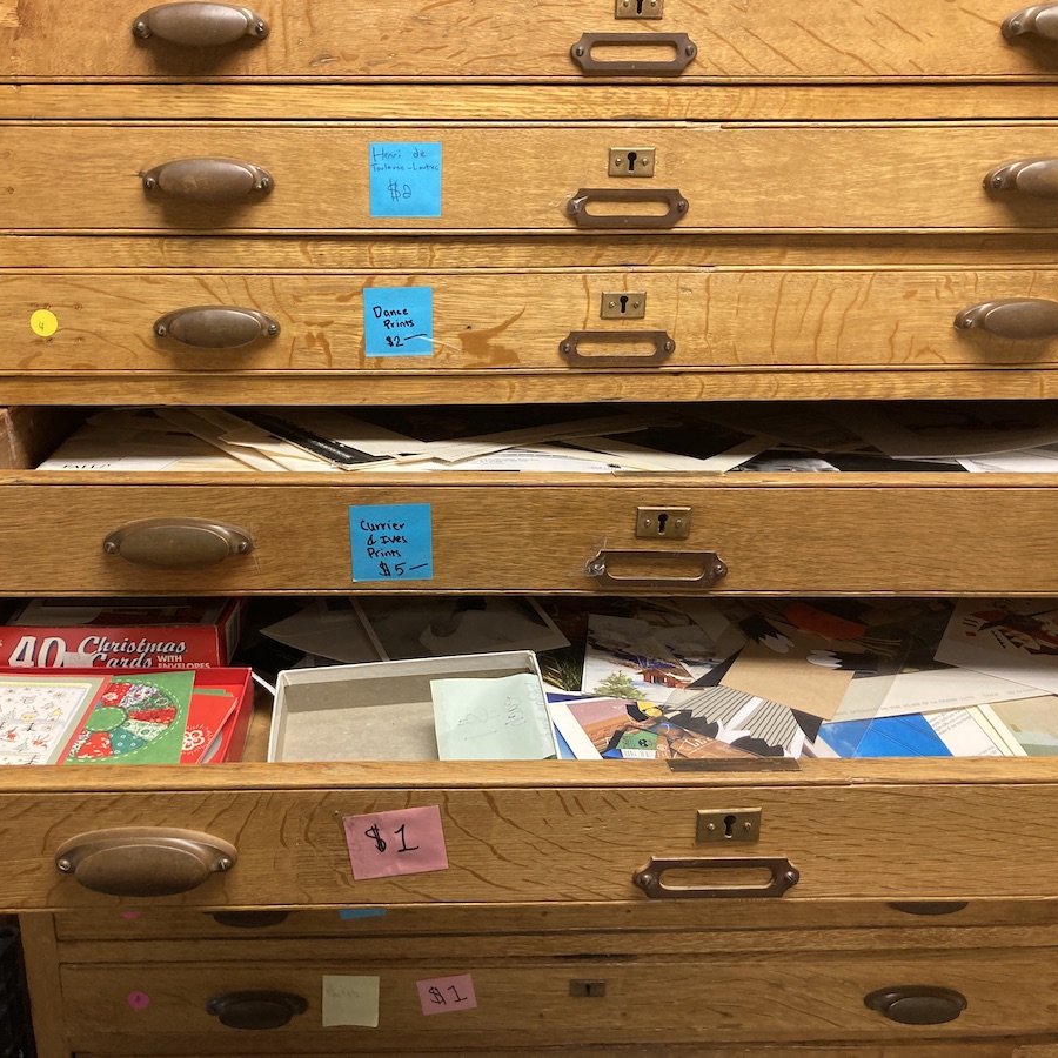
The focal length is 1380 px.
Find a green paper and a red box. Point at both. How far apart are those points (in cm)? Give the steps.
Green paper: at (491, 720), depth ≈ 116.0 cm
Red box: at (202, 680), depth ≈ 121.5 cm
Gap in the image plane ≈ 25.4 cm
Depth gap = 121.5 - 116.0 = 5.5 cm
Distance = √(gap in the image plane² + depth gap²) = √(25.4² + 5.5²) = 26.0 cm
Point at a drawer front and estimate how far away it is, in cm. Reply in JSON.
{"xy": [569, 922], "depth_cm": 120.9}
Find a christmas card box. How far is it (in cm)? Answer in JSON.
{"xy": [80, 718], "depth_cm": 115.3}
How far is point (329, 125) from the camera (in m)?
1.116
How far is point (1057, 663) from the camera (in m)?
1.257
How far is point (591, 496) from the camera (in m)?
1.106
